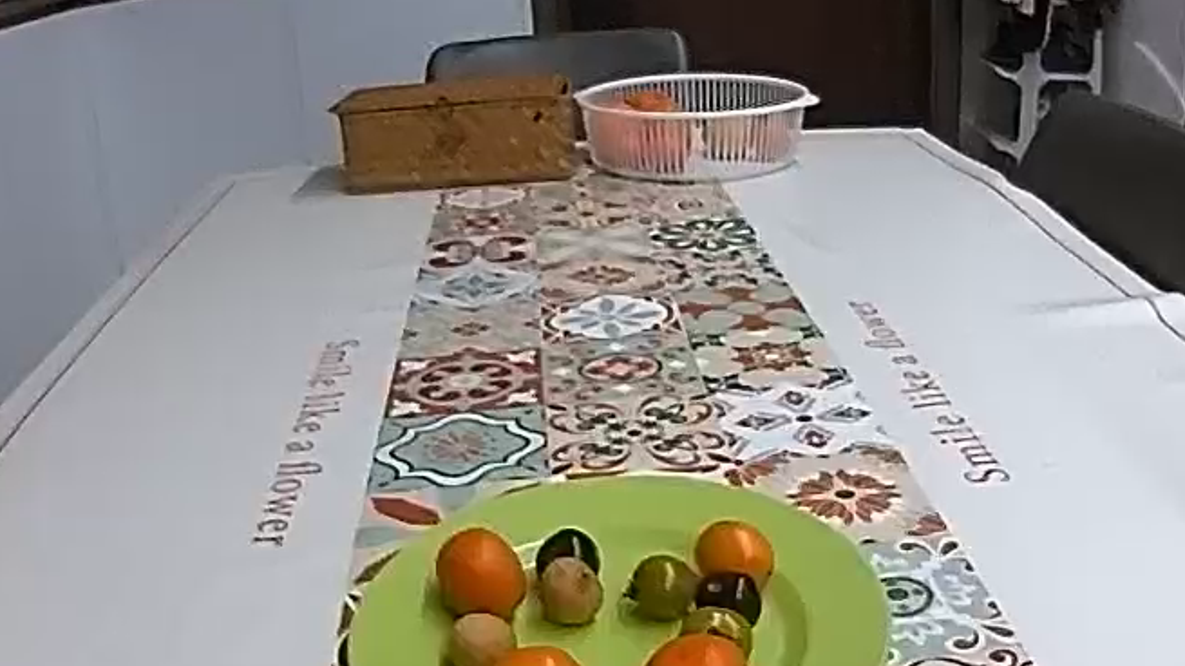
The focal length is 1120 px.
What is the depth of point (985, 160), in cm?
240.5
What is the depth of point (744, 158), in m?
1.16
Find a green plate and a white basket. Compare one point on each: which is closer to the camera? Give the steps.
Green plate: at (820, 639), depth ~ 43.2 cm
White basket: at (729, 123), depth ~ 113.1 cm
Compare the depths: 43.2 < 113.1
Closer to the camera: green plate
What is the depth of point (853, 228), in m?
0.97
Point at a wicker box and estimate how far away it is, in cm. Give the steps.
Position in the image: (458, 133)
Opposite edges: (341, 140), (570, 126)
Span in the image = sqrt((570 - 341)**2 + (140 - 126)**2) = 229 px
Real span ~ 24.8 cm
Depth = focal length * real span / span in the image = 1120 * 24.8 / 229 = 121.3 cm
